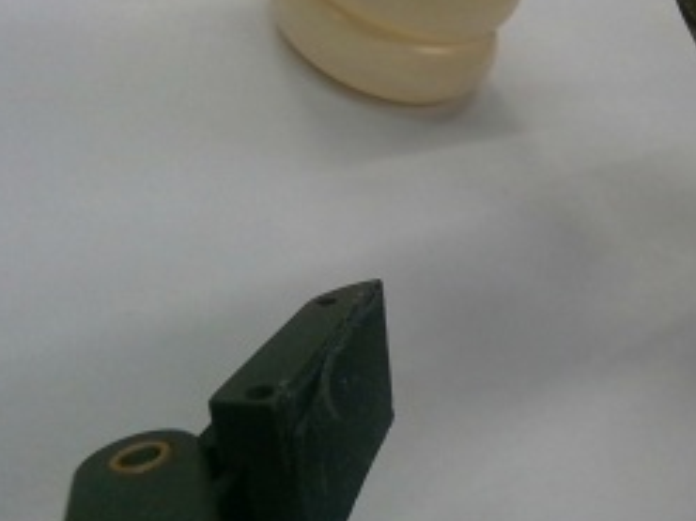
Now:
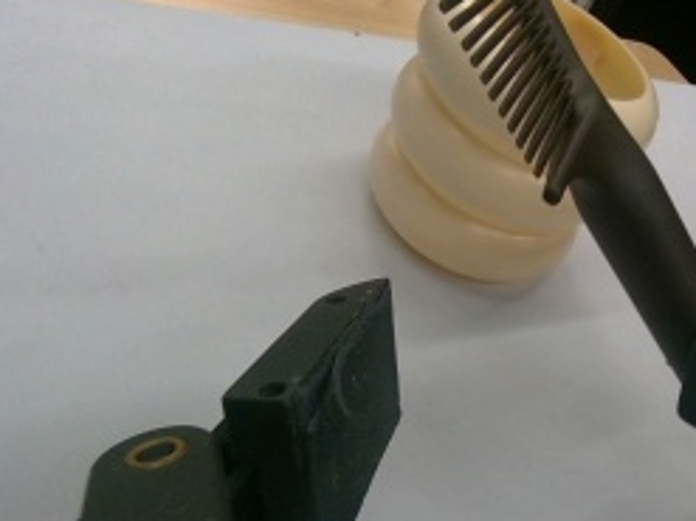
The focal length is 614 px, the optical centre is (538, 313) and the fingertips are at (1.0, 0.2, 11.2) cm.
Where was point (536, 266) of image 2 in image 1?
[472, 76]
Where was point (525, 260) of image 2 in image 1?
[461, 73]
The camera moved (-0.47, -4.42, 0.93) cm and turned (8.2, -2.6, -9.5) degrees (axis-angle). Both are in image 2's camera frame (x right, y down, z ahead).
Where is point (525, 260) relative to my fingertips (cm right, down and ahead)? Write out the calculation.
Match in image 1: (461, 73)
Lens distortion: small
With the camera's turn undone = (461, 73) rotated by (-8.2, 2.6, 9.5) degrees = (523, 163)
Parallax in y = 163 − 260 = -97 px
Pixels from centre = 163 − 313 = -150 px
Depth = (focal length × move down − pixels from centre × move ahead) / parallax = (614 × (-4.42) − (-150) × 0.93) / (-97) = (-2713.88 − (-139.5)) / (-97) = -2574.38 / (-97) = 26.5 cm
Right of the camera = (x − centre x) × depth / focal length = (525 − 538) × 26.5 / 614 = -0.6 cm
Down from the camera = (y − centre y) × depth / focal length = (260 − 313) × 26.5 / 614 = -2.3 cm
Offset = (right, down, depth) − fingertips = (-0.6, -2.3, 26.5) − (1.0, 0.2, 11.2) = (-1.6, -2.5, 15.3) cm
Between the fingers? no
